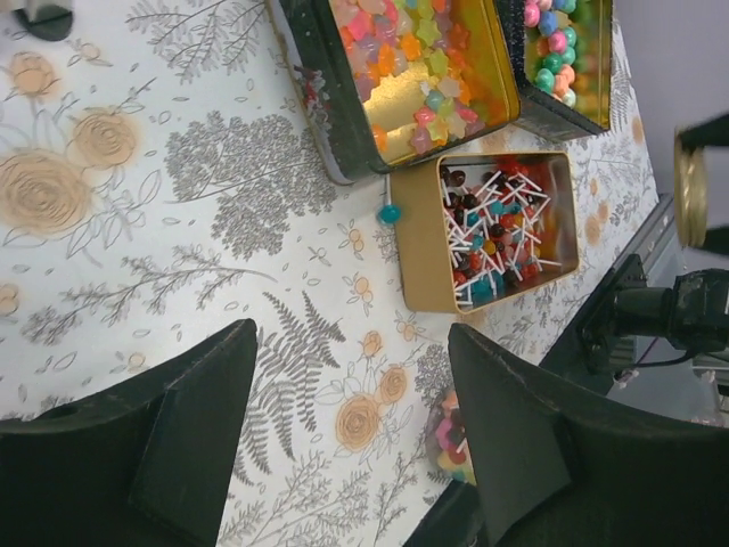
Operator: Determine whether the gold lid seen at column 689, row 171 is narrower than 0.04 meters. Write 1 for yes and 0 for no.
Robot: 1
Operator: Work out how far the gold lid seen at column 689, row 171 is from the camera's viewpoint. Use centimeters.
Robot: 26.9 centimeters
